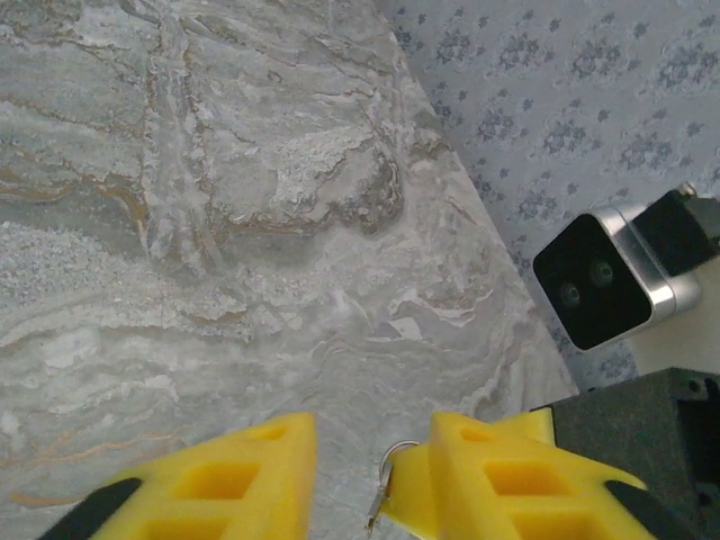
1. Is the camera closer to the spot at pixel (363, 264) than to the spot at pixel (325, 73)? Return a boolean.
true
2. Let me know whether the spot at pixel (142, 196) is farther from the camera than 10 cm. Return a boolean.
true
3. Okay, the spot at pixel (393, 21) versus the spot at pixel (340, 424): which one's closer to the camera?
spot at pixel (340, 424)
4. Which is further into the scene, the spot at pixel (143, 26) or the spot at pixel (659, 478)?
spot at pixel (143, 26)
